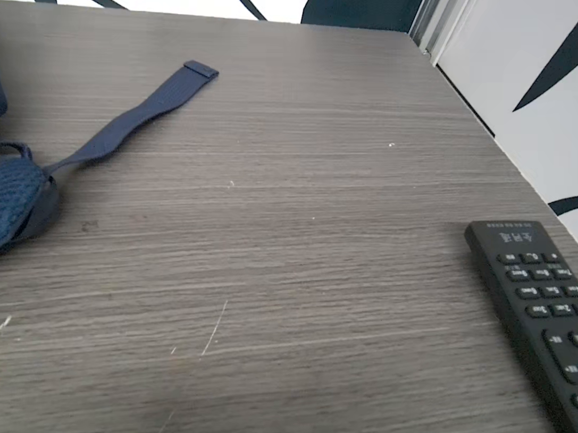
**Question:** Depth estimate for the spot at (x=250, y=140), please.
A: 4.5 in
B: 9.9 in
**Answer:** B

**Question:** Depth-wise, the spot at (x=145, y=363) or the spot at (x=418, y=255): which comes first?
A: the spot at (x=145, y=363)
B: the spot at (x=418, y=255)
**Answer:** A

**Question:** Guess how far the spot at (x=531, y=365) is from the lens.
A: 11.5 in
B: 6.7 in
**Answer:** B

